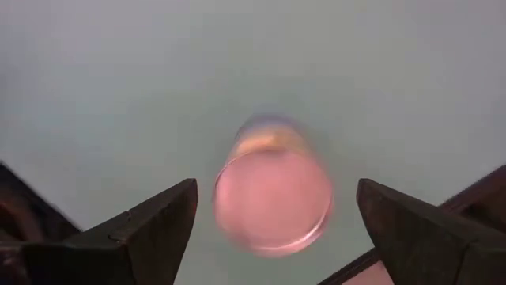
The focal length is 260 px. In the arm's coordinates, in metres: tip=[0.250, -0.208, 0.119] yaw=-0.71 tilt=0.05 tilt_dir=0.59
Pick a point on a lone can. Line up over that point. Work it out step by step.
Lone can: pixel (272, 197)
Where the gripper would land: (276, 176)
Offset right in the image ≈ -0.001 m
Offset up in the image ≈ -0.011 m
Image right, in the arm's axes = (cos(yaw), sin(yaw)) = (cos(-0.71), sin(-0.71)) = (0.758, -0.652)
Image up, in the arm's axes = (-sin(yaw), cos(yaw)) = (0.652, 0.758)
Move = offset right × image right + offset up × image up = -0.001 × (0.758, -0.652) + (-0.011) × (0.652, 0.758) = (-0.008, -0.008) m
Target = tip + move = (0.250, -0.208) + (-0.008, -0.008) = (0.242, -0.216) m
Length of the move = √((-0.008)² + (-0.008)²) = 0.011 m
Lined up before the move (within 0.02 m)? 0.011 < 0.02, so yes
